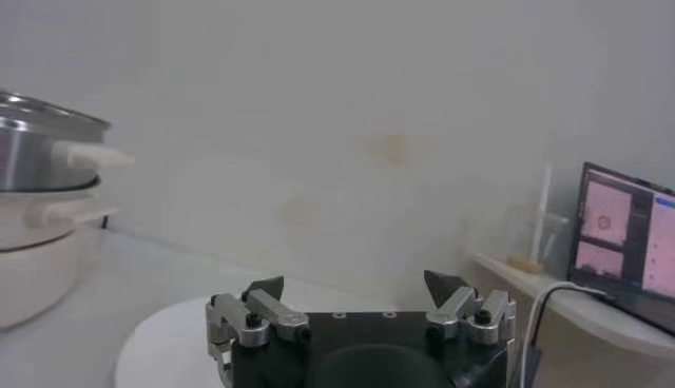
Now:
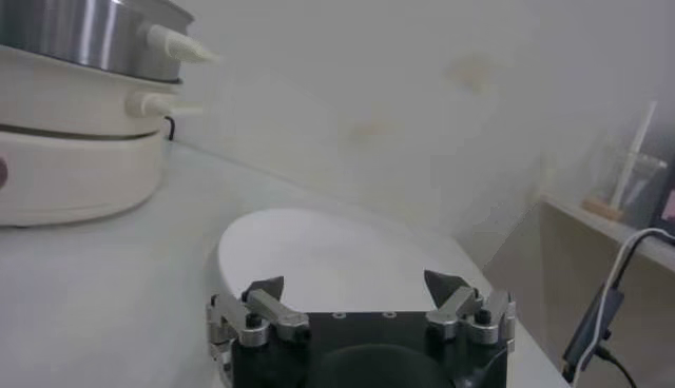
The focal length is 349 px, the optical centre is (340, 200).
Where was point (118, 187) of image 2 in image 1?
[18, 297]
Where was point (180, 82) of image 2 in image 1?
[97, 184]
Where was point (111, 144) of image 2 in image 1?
[9, 257]
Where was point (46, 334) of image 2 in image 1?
out of view
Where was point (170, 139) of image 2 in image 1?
[103, 228]
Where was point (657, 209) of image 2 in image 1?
[571, 258]
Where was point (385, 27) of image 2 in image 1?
[309, 115]
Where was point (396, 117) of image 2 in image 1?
[326, 193]
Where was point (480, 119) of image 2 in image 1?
[405, 189]
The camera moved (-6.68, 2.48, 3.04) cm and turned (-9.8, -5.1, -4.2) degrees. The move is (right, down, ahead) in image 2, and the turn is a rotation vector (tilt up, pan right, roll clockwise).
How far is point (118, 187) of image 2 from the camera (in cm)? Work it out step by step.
Match in image 1: (18, 297)
Lens distortion: small
Without the rotation = (18, 297) rotated by (9.8, 5.1, 4.2) degrees = (75, 210)
Parallax in x = 75 − 118 = -43 px
Pixels from centre = 75 − 340 = -265 px
Depth = (focal length × move right − pixels from centre × move ahead) / parallax = (349 × (-6.68) − (-265) × 3.04) / (-43) = (-2331.32 − (-805.6)) / (-43) = -1525.72 / (-43) = 35.5 cm
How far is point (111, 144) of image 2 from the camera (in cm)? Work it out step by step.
Match in image 1: (9, 257)
Lens distortion: small
Without the rotation = (9, 257) rotated by (9.8, 5.1, 4.2) degrees = (65, 174)
Parallax in x = 65 − 111 = -46 px
Pixels from centre = 65 − 340 = -275 px
Depth = (focal length × move right − pixels from centre × move ahead) / parallax = (349 × (-6.68) − (-275) × 3.04) / (-46) = (-2331.32 − (-836)) / (-46) = -1495.32 / (-46) = 32.5 cm
